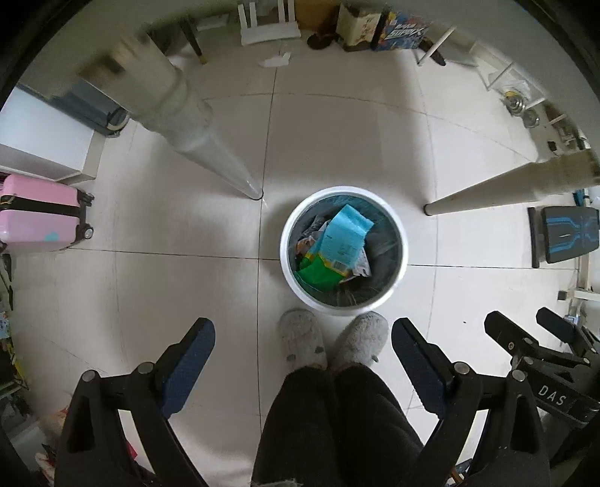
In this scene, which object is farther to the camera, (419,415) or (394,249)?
(419,415)

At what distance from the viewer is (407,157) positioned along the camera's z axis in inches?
26.72

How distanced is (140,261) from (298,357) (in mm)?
614

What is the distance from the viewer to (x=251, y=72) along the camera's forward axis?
66.4 cm

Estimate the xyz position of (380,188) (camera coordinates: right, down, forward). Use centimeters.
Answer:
(24.9, -20.9, 67.8)

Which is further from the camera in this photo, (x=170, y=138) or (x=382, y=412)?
(x=382, y=412)

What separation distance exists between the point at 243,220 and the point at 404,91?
2.609ft

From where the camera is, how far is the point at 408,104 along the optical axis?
67.6cm

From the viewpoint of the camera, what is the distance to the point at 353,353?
2.024 feet

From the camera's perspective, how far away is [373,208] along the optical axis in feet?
1.45

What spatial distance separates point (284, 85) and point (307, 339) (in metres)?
0.85

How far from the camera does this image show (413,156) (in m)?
0.68

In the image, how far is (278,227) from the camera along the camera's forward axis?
2.209 feet

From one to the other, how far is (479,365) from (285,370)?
0.84m

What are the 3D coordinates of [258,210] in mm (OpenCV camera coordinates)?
(-128, -130, 670)

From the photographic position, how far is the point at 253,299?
673 millimetres

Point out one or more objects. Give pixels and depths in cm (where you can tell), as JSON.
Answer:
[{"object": "pink suitcase", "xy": [41, 214]}, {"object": "green wrapper", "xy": [319, 274], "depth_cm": 46.8}, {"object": "light-blue packet", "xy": [347, 236], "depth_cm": 48.0}, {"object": "pale tiled floor", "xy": [188, 292], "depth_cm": 66.6}, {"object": "white trash bin", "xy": [400, 262], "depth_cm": 41.9}]

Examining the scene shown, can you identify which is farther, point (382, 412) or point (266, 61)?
point (266, 61)
